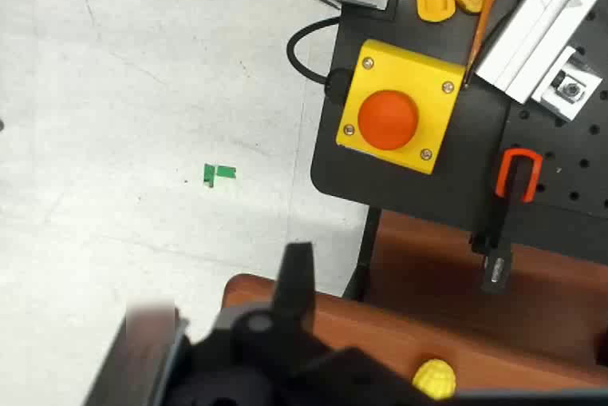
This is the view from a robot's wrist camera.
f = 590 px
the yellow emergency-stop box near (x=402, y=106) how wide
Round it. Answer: Probably around 8 centimeters.
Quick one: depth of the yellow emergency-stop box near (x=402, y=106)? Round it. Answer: Approximately 44 centimeters.
